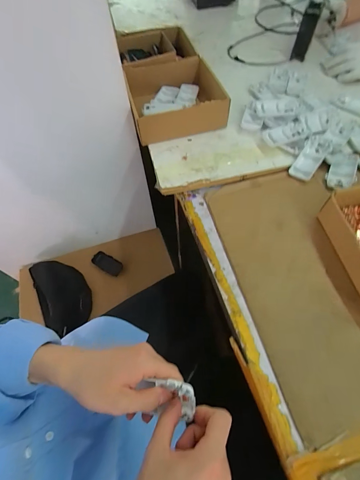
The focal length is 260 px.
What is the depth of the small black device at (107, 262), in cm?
89.1
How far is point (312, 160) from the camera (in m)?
0.52
